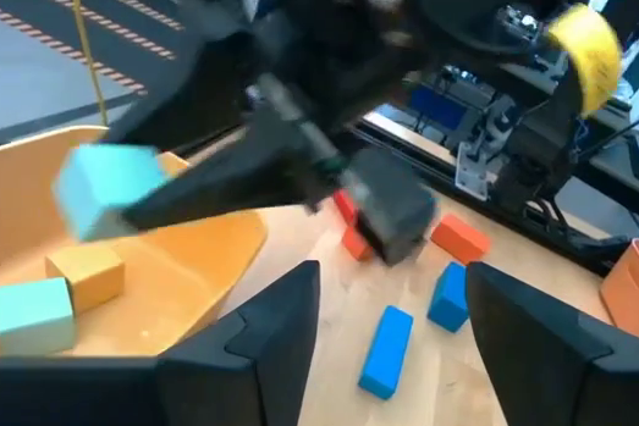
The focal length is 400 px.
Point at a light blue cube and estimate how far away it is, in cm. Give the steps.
Location: (113, 173)
Edges: (110, 144), (110, 237)
Size in pixels = 237 - 144 = 93 px
True size: about 3.8 cm
Depth = focal length * true size / size in pixels = 400 * 3.8 / 93 = 16.3 cm
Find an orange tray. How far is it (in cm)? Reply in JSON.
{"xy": [188, 260], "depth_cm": 29.0}
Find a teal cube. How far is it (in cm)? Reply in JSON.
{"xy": [31, 304], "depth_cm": 20.3}
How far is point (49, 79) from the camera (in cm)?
194.2
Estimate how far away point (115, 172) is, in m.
0.156
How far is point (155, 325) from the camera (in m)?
0.252
